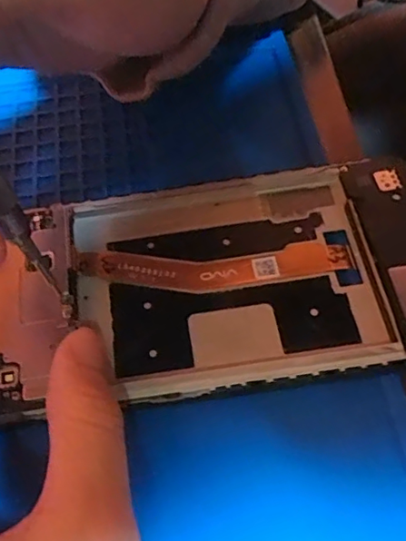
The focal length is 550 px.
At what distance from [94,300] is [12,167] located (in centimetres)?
6.7

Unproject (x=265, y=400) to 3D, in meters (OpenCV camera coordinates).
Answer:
(0.016, 0.034, 0.144)

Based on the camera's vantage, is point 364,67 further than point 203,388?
Yes

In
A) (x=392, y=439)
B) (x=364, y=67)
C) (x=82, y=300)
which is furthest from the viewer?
(x=364, y=67)

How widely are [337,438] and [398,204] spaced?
0.07 metres

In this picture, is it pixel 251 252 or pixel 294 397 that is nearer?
pixel 294 397

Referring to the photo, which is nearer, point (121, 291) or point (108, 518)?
point (108, 518)

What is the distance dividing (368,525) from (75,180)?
13.9 centimetres

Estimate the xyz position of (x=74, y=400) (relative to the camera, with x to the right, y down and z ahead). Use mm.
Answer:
(-29, 29, 120)

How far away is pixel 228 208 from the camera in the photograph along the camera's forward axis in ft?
0.58

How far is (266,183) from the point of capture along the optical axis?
180 millimetres

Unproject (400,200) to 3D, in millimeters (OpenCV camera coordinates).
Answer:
(58, -20, 171)

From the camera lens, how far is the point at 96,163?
0.20 metres

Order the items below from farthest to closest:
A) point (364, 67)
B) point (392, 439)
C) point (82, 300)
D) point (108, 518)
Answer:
point (364, 67)
point (82, 300)
point (392, 439)
point (108, 518)

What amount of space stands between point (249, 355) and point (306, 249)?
1.54 inches

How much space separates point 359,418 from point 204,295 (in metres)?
0.05

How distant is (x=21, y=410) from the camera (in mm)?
138

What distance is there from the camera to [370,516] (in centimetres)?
12.9

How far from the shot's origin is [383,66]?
1.573ft

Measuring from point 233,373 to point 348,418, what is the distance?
32 millimetres

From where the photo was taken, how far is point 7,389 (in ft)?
0.46

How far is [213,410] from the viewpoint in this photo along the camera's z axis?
0.14 metres

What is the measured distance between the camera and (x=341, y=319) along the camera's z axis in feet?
0.50
